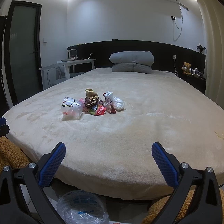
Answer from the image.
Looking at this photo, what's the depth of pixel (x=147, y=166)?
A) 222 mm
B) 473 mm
A
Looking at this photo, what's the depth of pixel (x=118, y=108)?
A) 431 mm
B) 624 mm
A
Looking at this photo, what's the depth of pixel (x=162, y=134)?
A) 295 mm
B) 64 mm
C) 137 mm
A
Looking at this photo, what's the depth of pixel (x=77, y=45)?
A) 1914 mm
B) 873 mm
A
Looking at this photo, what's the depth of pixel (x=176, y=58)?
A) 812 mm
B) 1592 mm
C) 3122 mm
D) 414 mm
B
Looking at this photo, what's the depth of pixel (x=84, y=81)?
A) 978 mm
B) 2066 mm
A
